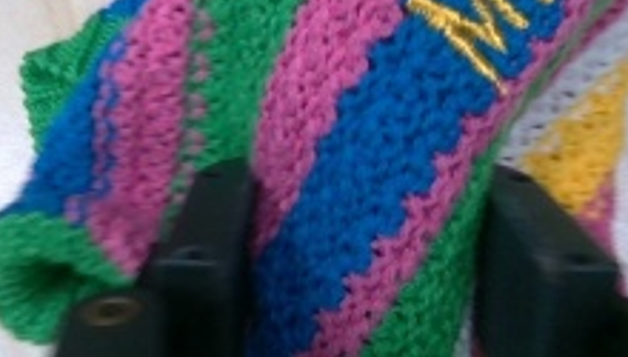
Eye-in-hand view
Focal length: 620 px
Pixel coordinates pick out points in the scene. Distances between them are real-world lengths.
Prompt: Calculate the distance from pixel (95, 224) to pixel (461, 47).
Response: ~5.7 centimeters.

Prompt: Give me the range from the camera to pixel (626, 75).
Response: ~10.6 centimeters.

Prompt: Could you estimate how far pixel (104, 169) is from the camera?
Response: ~9.2 centimeters.

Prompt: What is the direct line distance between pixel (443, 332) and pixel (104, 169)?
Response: ~5.4 centimeters.

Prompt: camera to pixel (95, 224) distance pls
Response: ~8.9 centimeters.

